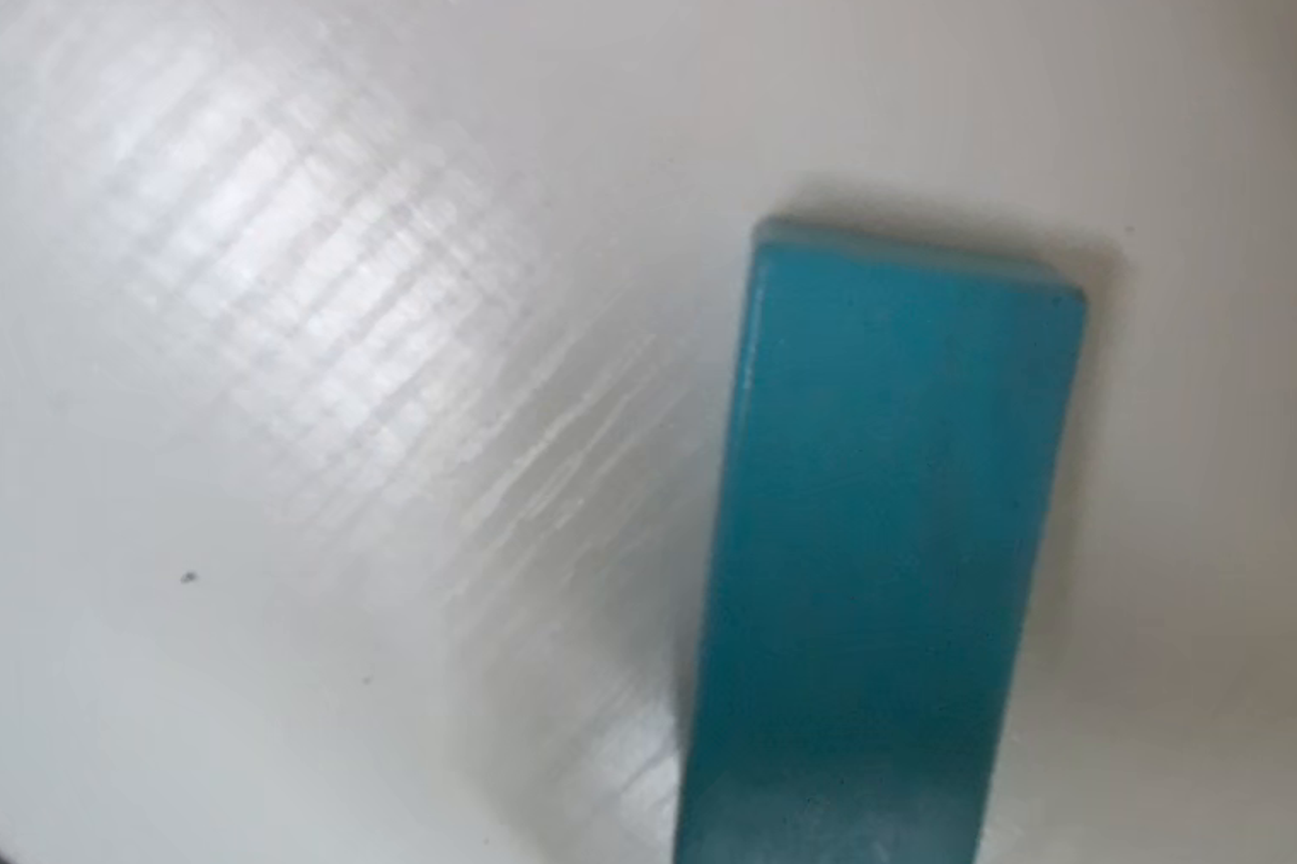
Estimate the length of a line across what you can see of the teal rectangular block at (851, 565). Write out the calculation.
True size: about 3.1 cm
Edges: (715, 545), (1028, 592)
Size in pixels = sqrt((1028 - 715)^2 + (592 - 545)^2) = 317 px
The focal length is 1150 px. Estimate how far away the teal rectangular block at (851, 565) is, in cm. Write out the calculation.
Distance from the camera = focal length * true size / size in pixels = 1150 * 3.1 / 317 = 11.2 cm
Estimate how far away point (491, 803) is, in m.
0.13
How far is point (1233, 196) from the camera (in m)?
0.11
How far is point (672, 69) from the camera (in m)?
0.11
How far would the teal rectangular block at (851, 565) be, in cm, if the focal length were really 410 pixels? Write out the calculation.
Distance from the camera = focal length * true size / size in pixels = 410 * 3.1 / 317 = 4.0 cm
